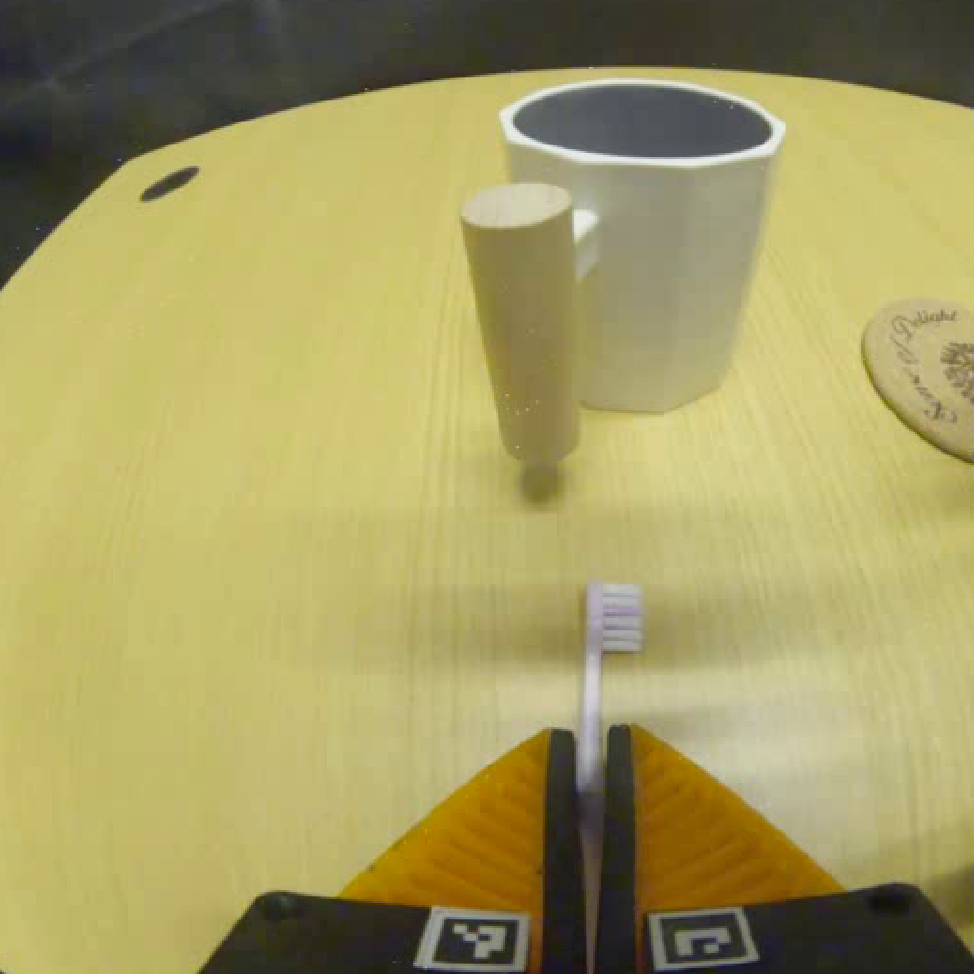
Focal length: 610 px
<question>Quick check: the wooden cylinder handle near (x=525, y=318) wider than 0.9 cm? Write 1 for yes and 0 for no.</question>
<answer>1</answer>
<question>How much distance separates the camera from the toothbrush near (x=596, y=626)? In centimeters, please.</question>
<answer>16.2 cm</answer>
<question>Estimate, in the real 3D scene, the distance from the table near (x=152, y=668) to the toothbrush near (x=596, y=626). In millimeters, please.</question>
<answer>149 mm</answer>
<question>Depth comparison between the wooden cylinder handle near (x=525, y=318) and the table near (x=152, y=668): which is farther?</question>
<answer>the table</answer>
